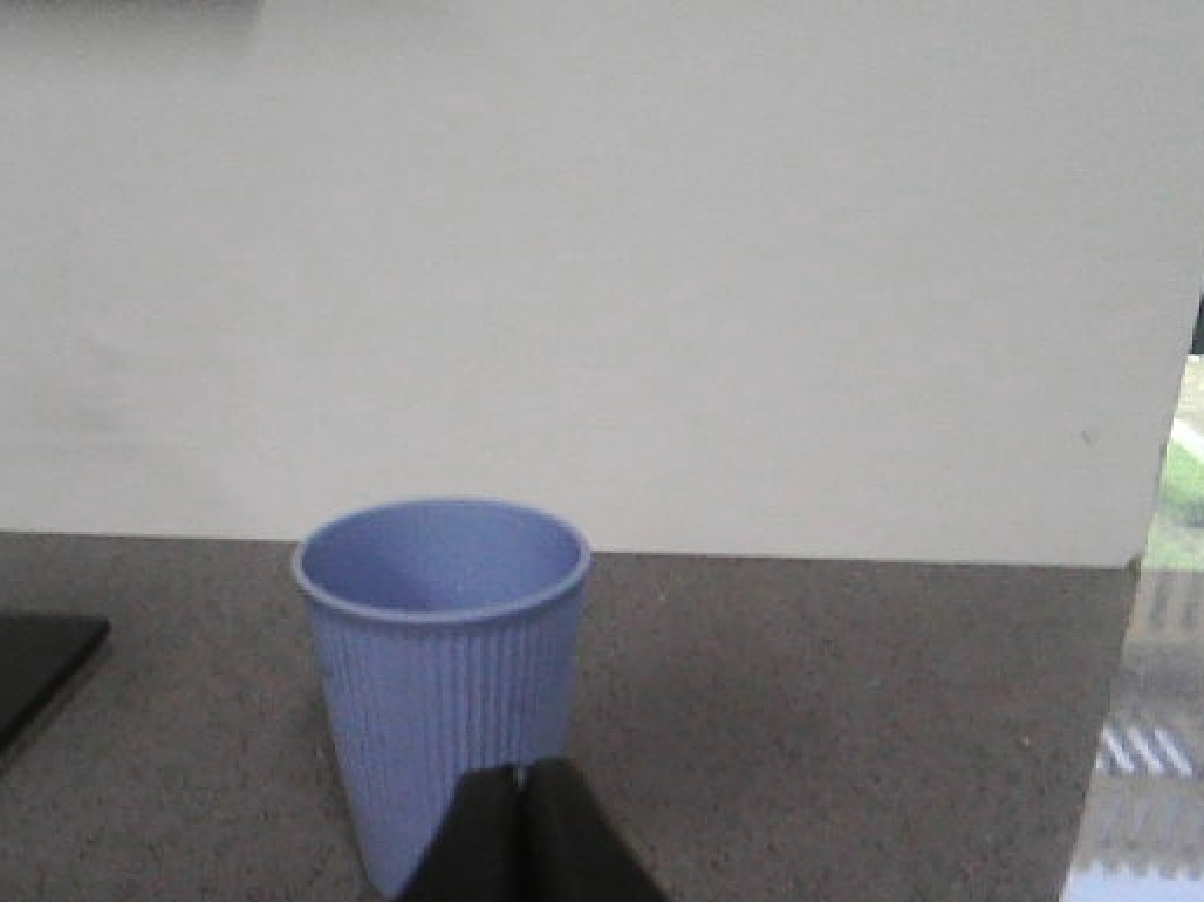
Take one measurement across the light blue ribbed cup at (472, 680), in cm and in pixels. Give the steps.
Actual size ≈ 6.8 cm
Endpoints: (329, 714), (571, 658)
Apparent size = sqrt((571 - 329)^2 + (714 - 658)^2) = 248 px
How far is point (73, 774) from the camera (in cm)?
40.5
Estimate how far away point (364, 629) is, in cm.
28.4
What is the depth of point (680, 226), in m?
0.508
